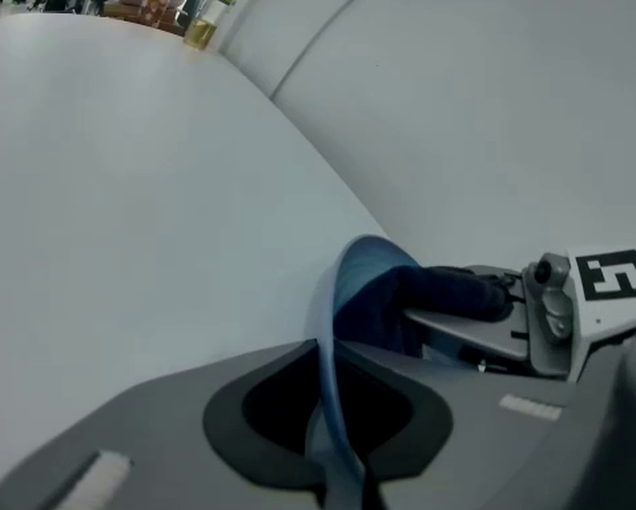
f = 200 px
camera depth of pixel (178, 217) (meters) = 0.125
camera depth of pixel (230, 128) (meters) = 0.218
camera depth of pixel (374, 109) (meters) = 0.358
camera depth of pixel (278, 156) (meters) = 0.258
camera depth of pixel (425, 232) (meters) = 0.420
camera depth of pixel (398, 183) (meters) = 0.403
